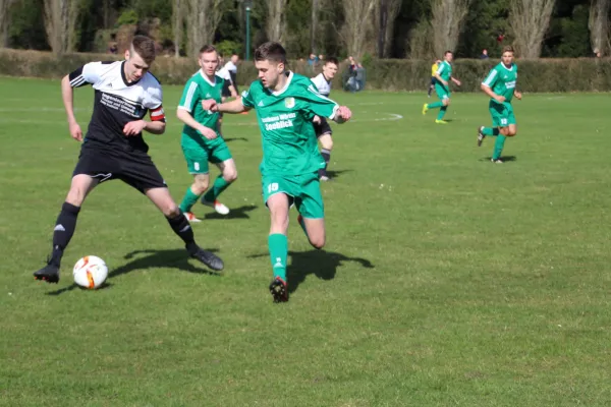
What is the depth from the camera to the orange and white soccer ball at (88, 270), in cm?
866.4
